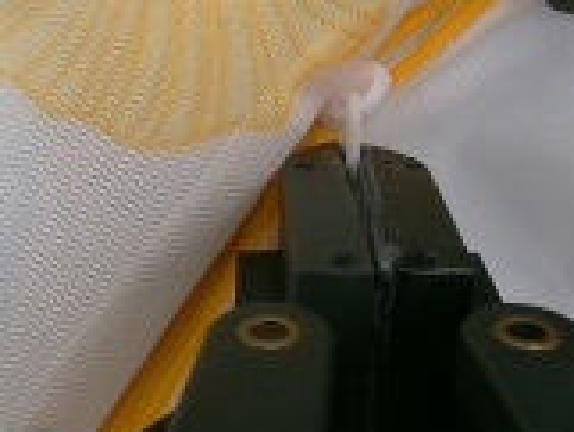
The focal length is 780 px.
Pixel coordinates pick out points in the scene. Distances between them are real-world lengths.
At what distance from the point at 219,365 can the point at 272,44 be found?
59 millimetres

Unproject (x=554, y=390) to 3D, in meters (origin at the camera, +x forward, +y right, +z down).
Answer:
(0.064, 0.022, 0.014)

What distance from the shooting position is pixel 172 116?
106 millimetres

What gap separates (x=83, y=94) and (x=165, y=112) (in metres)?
0.011

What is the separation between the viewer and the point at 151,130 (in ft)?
0.343

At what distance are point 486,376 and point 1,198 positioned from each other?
0.063 metres

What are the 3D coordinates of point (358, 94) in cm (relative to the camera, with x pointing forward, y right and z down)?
(12.6, 1.1, -2.0)

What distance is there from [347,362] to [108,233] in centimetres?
4.0

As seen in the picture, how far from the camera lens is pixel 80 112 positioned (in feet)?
0.330

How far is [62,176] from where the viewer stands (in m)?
0.100

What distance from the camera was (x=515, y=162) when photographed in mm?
166

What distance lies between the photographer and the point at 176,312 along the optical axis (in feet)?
0.395

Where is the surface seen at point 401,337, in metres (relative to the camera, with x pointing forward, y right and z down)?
(0.081, 0.012, 0.013)

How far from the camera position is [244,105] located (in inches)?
4.37

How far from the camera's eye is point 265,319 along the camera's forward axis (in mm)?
77

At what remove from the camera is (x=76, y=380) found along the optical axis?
0.347ft
